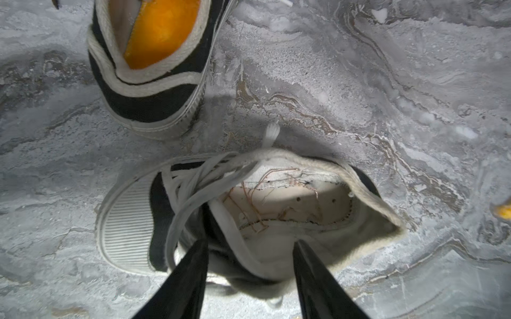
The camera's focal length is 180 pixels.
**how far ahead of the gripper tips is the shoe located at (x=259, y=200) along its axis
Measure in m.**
For the fingertips to be even with the shoe located at (x=259, y=200), the arm must advance 0.080 m.

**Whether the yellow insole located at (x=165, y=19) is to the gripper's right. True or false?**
false

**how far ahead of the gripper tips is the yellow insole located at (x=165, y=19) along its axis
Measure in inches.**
Looking down the gripper's axis, the fingertips are behind the yellow insole located at (x=165, y=19) by 4.6 in.

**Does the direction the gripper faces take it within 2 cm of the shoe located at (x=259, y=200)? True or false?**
false

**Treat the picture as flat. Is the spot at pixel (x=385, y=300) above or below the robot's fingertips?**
The spot at pixel (x=385, y=300) appears below the robot's fingertips in the picture.

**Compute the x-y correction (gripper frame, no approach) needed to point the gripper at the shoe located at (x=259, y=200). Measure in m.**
To center the shoe located at (x=259, y=200) on the tool axis, the gripper moves 0.009 m right and 0.037 m down.

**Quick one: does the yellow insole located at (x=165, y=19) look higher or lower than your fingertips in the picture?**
The yellow insole located at (x=165, y=19) is higher in the picture.

